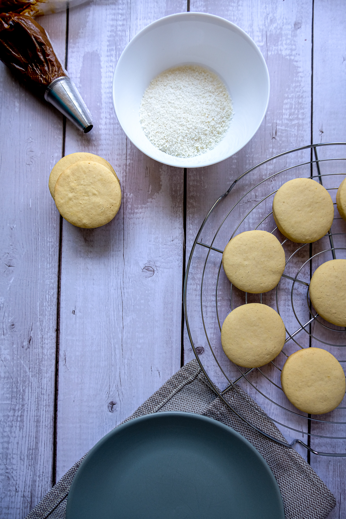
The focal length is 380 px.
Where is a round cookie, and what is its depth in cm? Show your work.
Position in the image: (71, 161)
Edge pixels: (49, 175), (104, 159)
Apparent span = √((104 − 49)² + (175 − 159)²) = 57 px
Physical span ≈ 5.6 cm
Depth = focal length × physical span ÷ apparent span = 380 × 5.6 ÷ 57 = 37.3 cm
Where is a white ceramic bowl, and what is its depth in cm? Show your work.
Position in the image: (201, 51)
Edge pixels: (115, 68), (268, 87)
Apparent span = √((268 − 115)² + (87 − 68)²) = 154 px
Physical span ≈ 14.6 cm
Depth = focal length × physical span ÷ apparent span = 380 × 14.6 ÷ 154 = 36.0 cm
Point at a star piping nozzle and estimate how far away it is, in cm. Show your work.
Position in the image: (69, 102)
Edge pixels: (52, 81), (90, 130)
Apparent span = √((90 − 52)² + (130 − 81)²) = 62 px
Physical span ≈ 6.0 cm
Depth = focal length × physical span ÷ apparent span = 380 × 6.0 ÷ 62 = 36.8 cm
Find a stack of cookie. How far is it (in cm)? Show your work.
Position in the image: (85, 190)
Edge pixels: (64, 156), (107, 222)
Apparent span = √((107 − 64)² + (222 − 156)²) = 79 px
Physical span ≈ 7.4 cm
Depth = focal length × physical span ÷ apparent span = 380 × 7.4 ÷ 79 = 35.6 cm
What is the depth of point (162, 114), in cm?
36.6
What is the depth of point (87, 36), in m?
0.39
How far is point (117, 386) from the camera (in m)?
0.38
